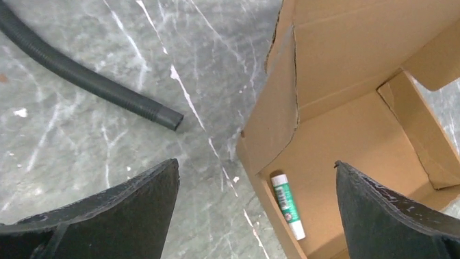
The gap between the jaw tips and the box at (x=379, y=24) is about 6 in.
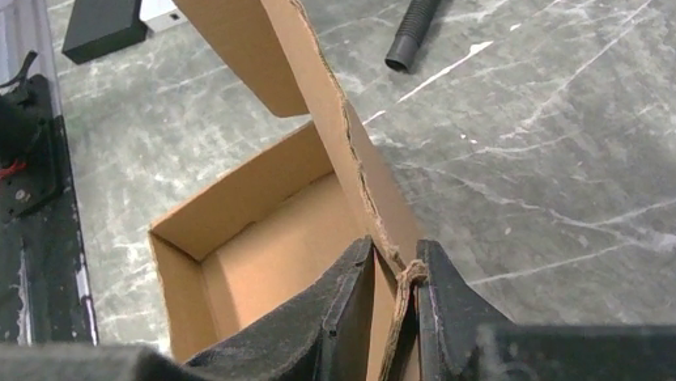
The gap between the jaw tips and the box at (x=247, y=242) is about 14 in.
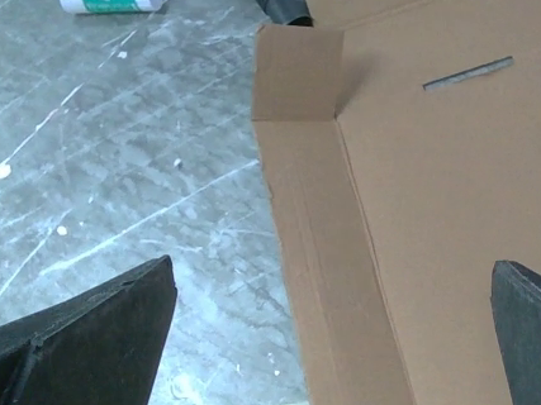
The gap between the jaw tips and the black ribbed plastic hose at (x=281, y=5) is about 11 in.
